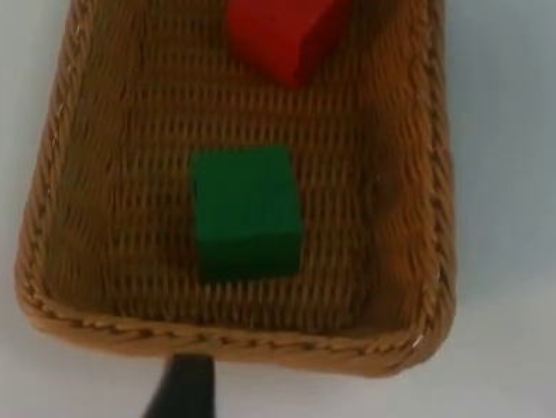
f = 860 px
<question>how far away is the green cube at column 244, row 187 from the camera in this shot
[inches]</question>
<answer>The depth of the green cube at column 244, row 187 is 16.0in.</answer>
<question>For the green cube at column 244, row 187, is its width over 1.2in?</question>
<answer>Yes</answer>
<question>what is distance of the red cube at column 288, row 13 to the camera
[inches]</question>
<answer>In this image, the depth of the red cube at column 288, row 13 is roughly 18.1in.</answer>
